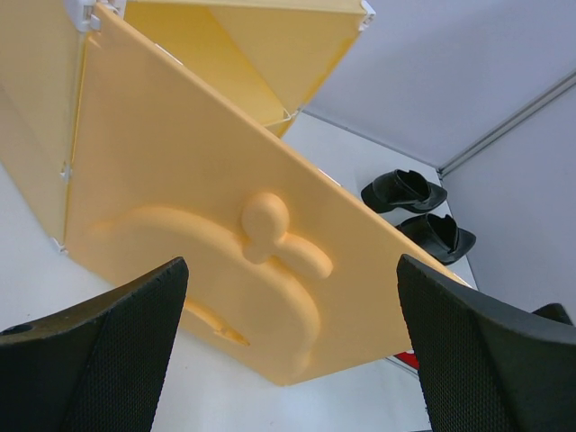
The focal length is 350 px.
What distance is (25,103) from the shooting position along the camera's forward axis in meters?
0.319

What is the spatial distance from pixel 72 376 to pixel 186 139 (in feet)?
0.600

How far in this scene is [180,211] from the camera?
0.960 feet

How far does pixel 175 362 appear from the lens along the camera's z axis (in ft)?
1.505

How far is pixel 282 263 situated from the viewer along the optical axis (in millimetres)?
292

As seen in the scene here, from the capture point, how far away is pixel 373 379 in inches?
23.74

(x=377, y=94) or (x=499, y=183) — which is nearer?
(x=377, y=94)

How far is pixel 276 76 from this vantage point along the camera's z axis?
21.85 inches

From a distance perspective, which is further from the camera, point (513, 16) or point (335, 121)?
point (335, 121)

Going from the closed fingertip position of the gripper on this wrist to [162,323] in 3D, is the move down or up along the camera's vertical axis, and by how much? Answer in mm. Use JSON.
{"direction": "down", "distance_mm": 19}

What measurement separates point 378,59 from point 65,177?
0.716 meters

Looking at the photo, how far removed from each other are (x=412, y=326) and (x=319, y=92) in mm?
836

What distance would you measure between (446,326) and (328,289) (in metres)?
0.202

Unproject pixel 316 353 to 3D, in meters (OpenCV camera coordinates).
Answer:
(0.025, 0.144, 0.372)

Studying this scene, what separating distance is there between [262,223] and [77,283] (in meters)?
0.323

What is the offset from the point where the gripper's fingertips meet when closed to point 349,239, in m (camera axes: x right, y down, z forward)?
(0.042, -0.003, 0.100)

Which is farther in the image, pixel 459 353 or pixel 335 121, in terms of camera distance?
pixel 335 121

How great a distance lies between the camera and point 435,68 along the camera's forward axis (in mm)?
843

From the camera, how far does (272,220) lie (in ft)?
0.833

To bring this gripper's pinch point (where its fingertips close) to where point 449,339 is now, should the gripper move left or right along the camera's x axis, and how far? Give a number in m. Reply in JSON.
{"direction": "right", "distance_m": 0.042}

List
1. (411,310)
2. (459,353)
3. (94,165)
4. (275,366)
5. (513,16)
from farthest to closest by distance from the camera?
(513,16) > (275,366) > (94,165) > (411,310) > (459,353)

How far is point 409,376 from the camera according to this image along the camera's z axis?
646mm

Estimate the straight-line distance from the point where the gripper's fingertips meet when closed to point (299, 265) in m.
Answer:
0.132

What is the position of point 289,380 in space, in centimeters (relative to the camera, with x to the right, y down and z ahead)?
(-0.5, 21.8, 47.0)

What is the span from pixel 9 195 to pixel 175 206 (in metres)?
0.318

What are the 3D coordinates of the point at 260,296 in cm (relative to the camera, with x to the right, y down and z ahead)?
(-3.0, 7.3, 32.6)

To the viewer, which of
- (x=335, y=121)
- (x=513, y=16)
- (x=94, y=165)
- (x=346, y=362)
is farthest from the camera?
(x=335, y=121)
